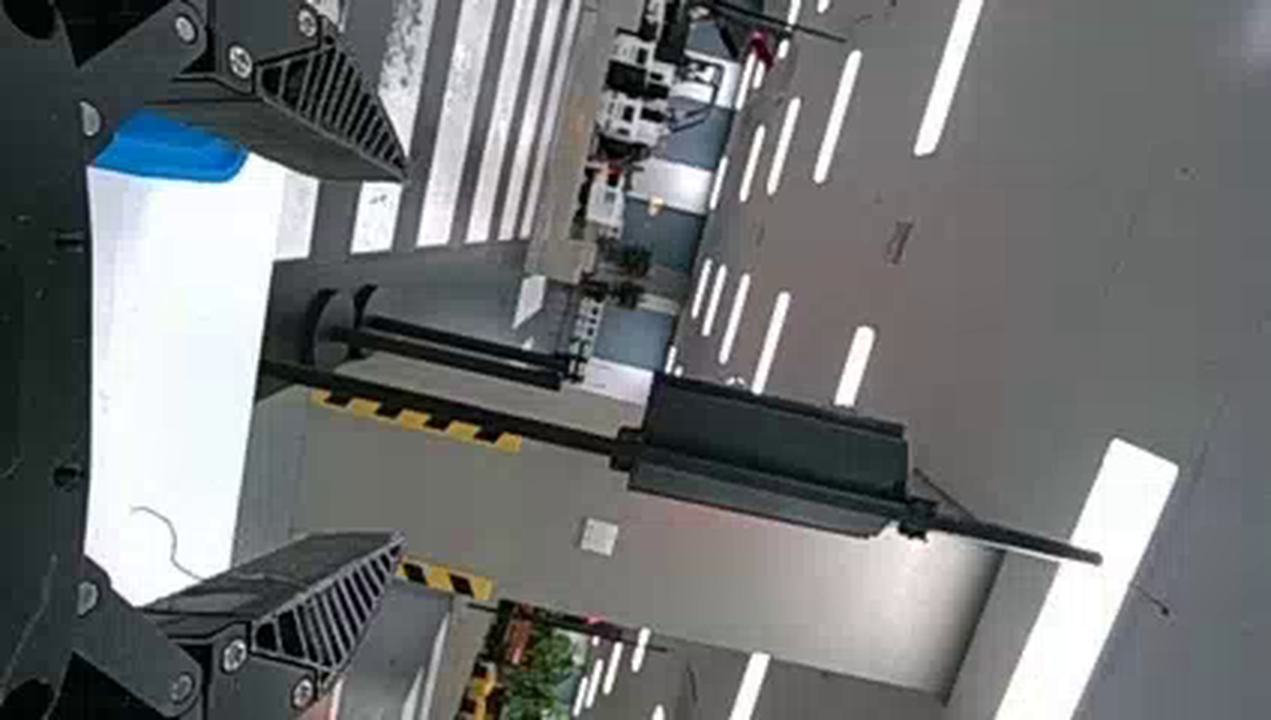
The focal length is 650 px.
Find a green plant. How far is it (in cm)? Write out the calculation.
Location: (550, 667)
Edge pixels: (514, 673), (568, 678)
Size in pixels = √((568 − 514)² + (678 − 673)²) = 54 px
Real size ≈ 72.7 cm
Distance from the camera = focal length × real size ÷ size in pixels = 650 × 72.7 ÷ 54 = 875.1 cm
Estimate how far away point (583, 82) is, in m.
6.303
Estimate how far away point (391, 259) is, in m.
2.734
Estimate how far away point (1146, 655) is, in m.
1.762
